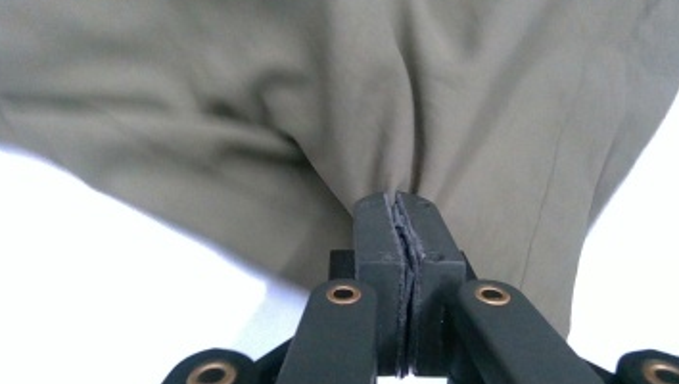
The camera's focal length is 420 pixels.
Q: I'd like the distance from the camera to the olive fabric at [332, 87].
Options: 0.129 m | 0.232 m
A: 0.129 m
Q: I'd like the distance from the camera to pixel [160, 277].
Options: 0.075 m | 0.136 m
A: 0.136 m
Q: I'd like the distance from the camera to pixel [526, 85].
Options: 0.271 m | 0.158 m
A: 0.158 m
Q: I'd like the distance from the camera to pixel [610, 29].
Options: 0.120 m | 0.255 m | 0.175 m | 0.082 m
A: 0.175 m
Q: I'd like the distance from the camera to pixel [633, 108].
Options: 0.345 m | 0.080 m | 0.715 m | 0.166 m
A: 0.166 m
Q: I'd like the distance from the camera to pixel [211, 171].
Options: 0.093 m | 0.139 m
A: 0.139 m
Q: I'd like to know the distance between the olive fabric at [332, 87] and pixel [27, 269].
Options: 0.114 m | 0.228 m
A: 0.114 m
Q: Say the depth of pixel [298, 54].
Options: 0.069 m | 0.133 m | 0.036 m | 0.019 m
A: 0.133 m
